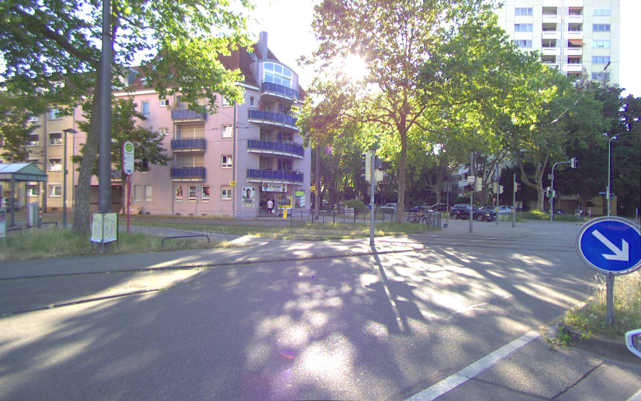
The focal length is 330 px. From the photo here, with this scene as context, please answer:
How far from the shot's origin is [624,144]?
4437 cm

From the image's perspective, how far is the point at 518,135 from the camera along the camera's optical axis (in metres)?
38.4

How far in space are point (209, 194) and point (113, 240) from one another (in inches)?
835

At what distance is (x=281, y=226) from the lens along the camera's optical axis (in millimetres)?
18942

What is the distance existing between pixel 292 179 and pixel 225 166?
6883 mm

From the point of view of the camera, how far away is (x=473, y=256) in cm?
993

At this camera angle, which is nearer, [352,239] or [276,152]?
[352,239]

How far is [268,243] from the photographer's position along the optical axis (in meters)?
12.4

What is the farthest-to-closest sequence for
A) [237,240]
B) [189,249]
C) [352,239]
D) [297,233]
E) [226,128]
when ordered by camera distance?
[226,128] → [297,233] → [352,239] → [237,240] → [189,249]

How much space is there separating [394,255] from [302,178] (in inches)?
1058

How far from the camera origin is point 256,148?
31529 millimetres

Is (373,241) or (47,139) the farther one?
(47,139)

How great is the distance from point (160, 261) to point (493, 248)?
35.3 feet

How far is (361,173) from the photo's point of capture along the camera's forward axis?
1277 centimetres

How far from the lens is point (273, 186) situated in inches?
1300

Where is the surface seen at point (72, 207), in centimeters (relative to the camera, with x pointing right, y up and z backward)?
(-923, -16, -1213)

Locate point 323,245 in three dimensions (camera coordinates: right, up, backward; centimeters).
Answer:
(3, -143, -1149)

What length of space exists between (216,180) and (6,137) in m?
25.4

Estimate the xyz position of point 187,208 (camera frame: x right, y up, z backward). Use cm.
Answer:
(-1317, -50, -3201)

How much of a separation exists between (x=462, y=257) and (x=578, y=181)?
50.2m

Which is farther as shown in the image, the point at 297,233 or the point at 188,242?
the point at 297,233

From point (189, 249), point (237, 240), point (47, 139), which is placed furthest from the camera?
point (47, 139)

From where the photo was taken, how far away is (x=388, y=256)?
9.74m
